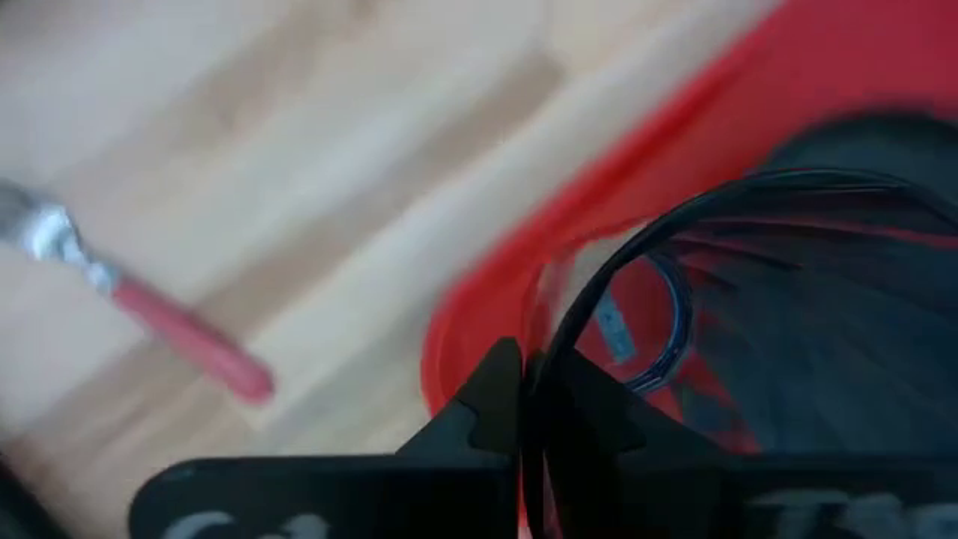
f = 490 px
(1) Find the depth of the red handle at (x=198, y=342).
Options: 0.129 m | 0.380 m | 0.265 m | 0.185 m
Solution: 0.265 m
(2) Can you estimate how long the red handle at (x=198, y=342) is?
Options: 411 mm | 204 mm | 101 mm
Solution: 101 mm
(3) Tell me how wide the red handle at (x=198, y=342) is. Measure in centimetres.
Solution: 2.0 cm
